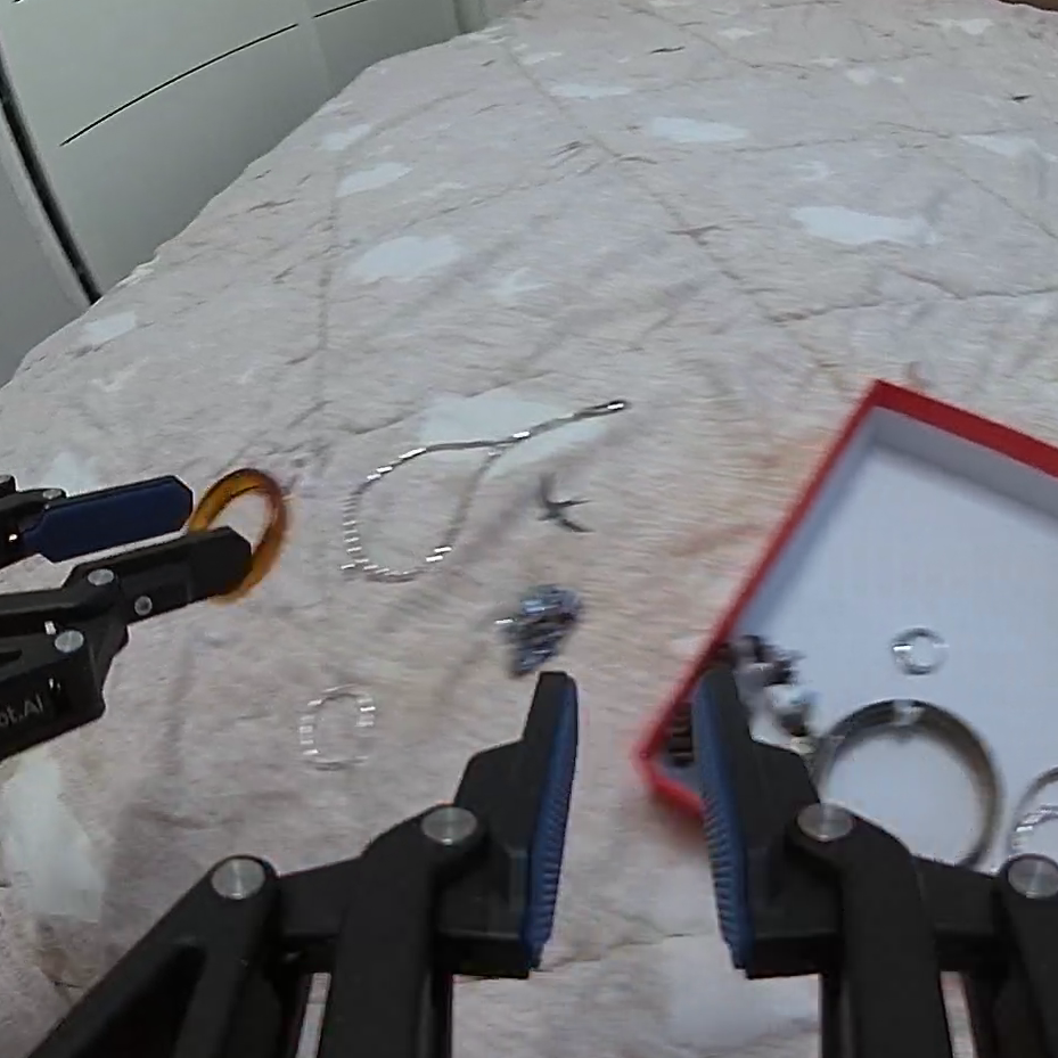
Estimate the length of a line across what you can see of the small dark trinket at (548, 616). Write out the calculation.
True size: about 3.8 cm
Opposite edges: (510, 654), (574, 592)
Size in the image = sqrt((574 - 510)^2 + (654 - 592)^2) = 89 px
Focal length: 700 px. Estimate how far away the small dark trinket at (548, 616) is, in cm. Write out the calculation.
Depth = focal length * true size / size in the image = 700 * 3.8 / 89 = 29.9 cm
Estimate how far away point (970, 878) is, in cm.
6.9
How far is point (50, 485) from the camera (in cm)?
40.1
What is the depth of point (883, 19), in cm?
93.4
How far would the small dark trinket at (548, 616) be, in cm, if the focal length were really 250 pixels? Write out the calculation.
Depth = focal length * true size / size in the image = 250 * 3.8 / 89 = 10.7 cm
